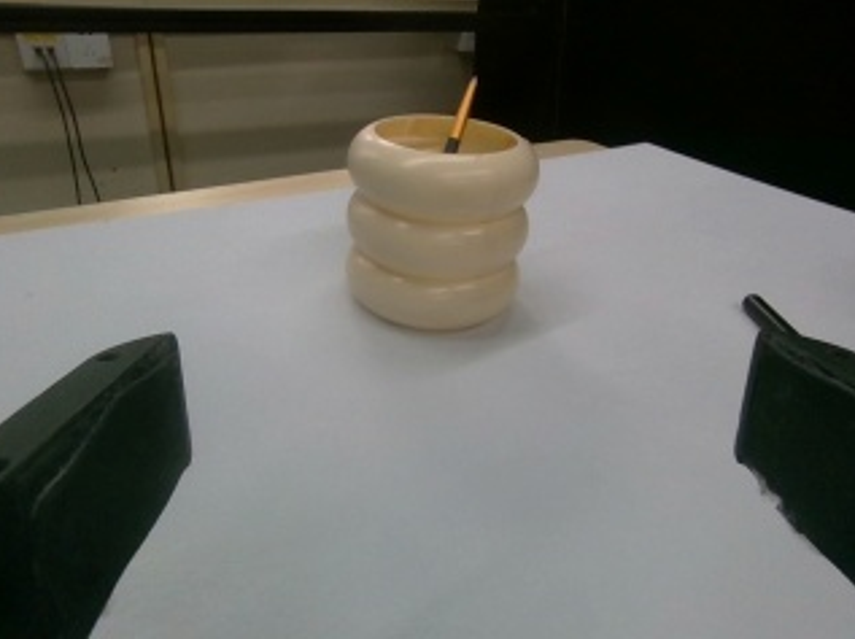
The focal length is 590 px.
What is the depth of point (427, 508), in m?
0.224
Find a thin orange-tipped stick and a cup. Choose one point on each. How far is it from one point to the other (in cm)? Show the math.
Thin orange-tipped stick: pixel (470, 93), depth ≈ 33.7 cm
Cup: pixel (438, 217), depth ≈ 28.7 cm
Difference in the image plane ≈ 8.3 cm
Depth difference = 33.7 - 28.7 = 5.0 cm
Total distance = √(difference in the image plane² + depth difference²) = √(8.3² + 5.0²) = 9.7 cm
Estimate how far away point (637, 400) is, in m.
0.287
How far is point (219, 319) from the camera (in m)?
0.325
